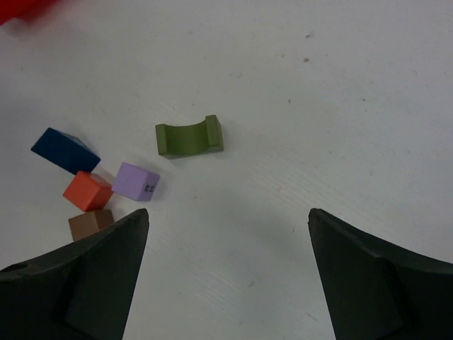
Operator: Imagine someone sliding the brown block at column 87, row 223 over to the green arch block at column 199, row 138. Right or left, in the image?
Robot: Right
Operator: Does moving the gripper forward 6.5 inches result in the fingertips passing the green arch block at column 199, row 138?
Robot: Yes
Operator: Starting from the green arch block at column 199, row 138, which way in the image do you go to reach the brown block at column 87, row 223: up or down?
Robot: Down
